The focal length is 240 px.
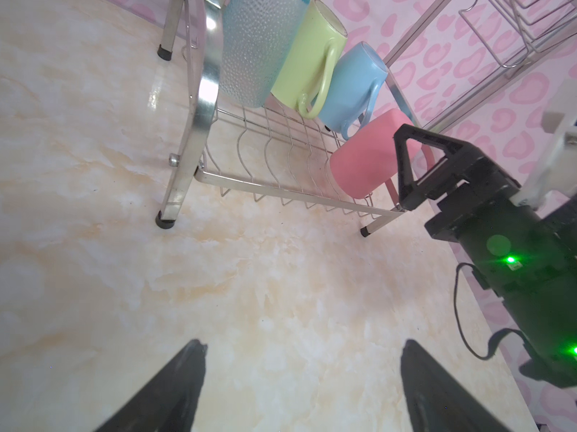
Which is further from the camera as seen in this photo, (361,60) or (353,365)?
(361,60)

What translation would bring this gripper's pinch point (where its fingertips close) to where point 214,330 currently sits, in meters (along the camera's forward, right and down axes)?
(0.121, -0.068, 0.043)

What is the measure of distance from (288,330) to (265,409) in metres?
0.066

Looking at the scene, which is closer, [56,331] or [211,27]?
[211,27]

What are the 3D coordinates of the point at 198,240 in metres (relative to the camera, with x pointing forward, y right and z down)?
(0.243, -0.088, 0.022)

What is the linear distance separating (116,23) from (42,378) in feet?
1.153

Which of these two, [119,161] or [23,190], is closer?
[23,190]

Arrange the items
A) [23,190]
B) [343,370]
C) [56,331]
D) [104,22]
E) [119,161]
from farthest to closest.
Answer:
[104,22]
[343,370]
[119,161]
[23,190]
[56,331]

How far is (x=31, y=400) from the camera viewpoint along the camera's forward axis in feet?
0.478

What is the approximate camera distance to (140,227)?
0.219 meters

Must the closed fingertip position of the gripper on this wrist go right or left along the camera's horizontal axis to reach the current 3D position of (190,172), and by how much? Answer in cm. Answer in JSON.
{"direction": "left", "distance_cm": 7.4}

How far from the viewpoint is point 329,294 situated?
1.014 feet

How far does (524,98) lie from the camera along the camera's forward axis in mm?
575

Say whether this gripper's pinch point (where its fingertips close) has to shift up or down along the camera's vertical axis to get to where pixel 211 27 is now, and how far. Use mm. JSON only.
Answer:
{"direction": "up", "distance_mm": 154}

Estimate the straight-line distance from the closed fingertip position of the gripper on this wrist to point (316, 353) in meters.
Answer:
0.191

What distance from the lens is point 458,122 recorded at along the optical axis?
0.689 m

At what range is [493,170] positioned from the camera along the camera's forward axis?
0.167m

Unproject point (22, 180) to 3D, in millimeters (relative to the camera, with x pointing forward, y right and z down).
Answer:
(188, -195, -25)

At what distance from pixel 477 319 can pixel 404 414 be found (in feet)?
1.236

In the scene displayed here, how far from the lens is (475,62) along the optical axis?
56.7cm

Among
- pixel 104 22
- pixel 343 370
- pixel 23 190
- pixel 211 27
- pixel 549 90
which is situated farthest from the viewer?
pixel 549 90

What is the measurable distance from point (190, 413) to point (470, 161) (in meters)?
0.207

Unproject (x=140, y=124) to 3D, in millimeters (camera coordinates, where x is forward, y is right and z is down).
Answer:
(263, -156, -91)

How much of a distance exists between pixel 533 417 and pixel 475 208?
2.318ft

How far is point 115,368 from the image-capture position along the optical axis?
0.559 ft

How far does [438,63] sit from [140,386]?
74.1 cm

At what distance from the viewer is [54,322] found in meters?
0.165
